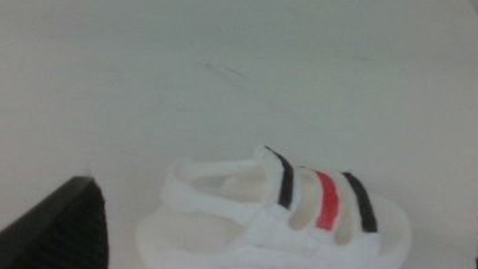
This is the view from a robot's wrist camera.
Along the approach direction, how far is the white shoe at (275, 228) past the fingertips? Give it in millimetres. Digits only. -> 160
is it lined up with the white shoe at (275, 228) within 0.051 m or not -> No
